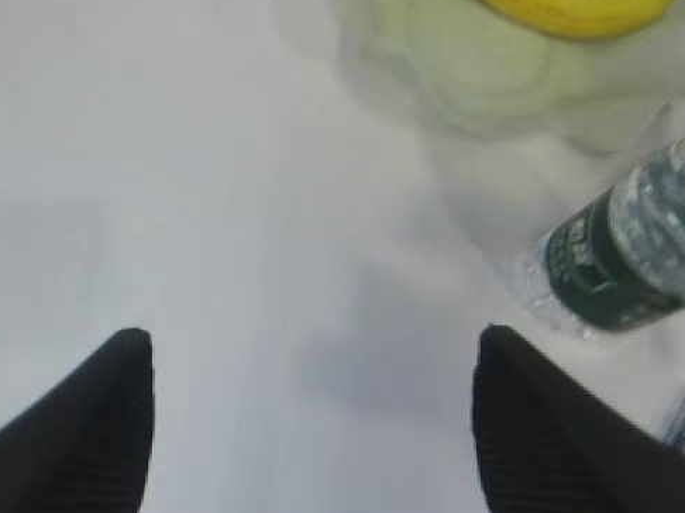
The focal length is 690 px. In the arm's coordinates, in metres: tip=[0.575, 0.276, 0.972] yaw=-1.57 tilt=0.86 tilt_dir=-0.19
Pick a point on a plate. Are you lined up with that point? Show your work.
Plate: at (486, 76)
Where the gripper would land, going straight down: (204, 478)
Offset right in the picture ≈ 0.147 m
Offset up in the picture ≈ 0.220 m
Picture right, in the arm's axes = (cos(yaw), sin(yaw)) = (cos(-1.57), sin(-1.57)) = (0.001, -1.000)
Picture up, in the arm's axes = (-sin(yaw), cos(yaw)) = (1.000, 0.001)
Move = offset right · picture right + offset up · picture up = 0.147 · (0.001, -1.000) + 0.220 · (1.000, 0.001) = (0.220, -0.147) m
New position = tip + move = (0.575, 0.276) + (0.220, -0.147) = (0.795, 0.129) m
Length of the move = √(0.220² + (-0.147)²) = 0.265 m
Lined up (within 0.02 m)? 0.265 ≥ 0.02, so no
